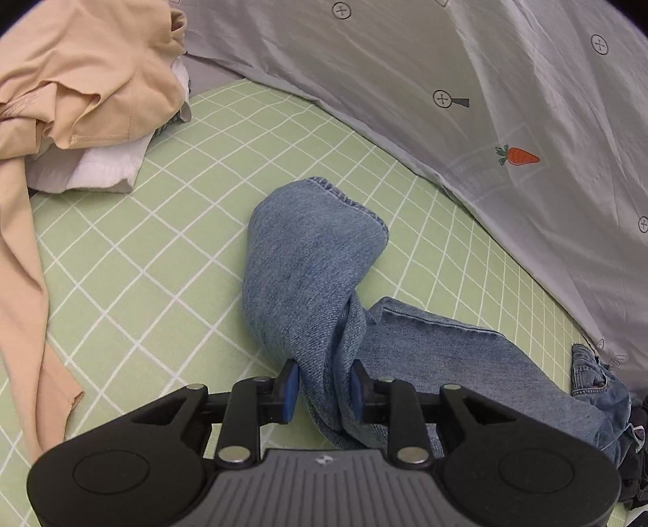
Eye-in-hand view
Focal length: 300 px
Say which is more distant from the camera: the surface at (x=233, y=474) or the surface at (x=387, y=75). Format: JSON
=> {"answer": "surface at (x=387, y=75)"}
Give the pixel coordinates of the pale green sheet. Format: JSON
=> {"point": [170, 260]}
Depth to the grey-white cover at (x=466, y=81), please. [inches] No need to be exact. Format: JSON
=> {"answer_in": 11}
